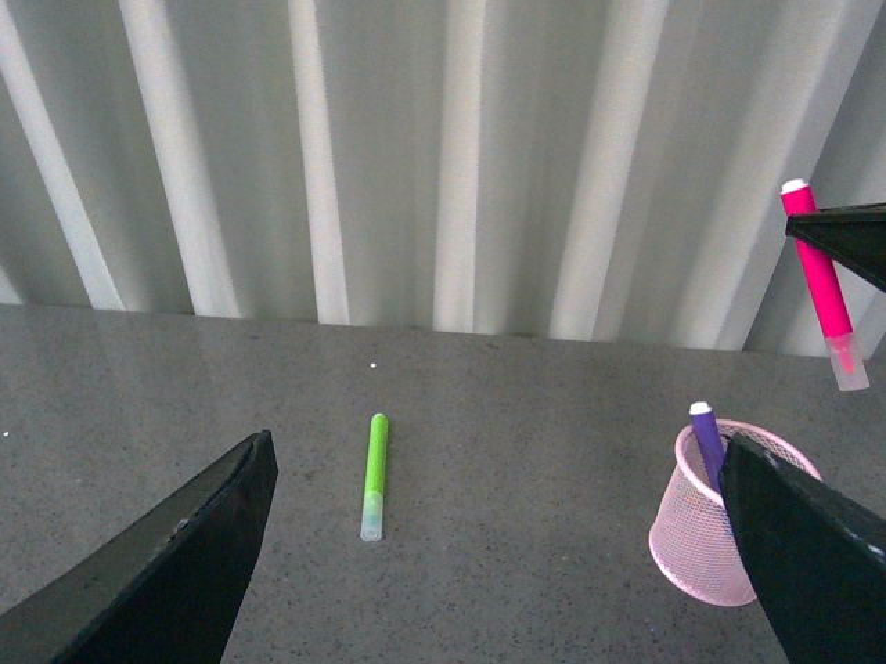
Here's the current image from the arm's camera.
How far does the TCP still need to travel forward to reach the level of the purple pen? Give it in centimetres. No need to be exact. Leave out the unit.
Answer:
22
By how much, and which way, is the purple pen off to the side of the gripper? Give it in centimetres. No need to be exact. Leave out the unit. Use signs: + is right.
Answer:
17
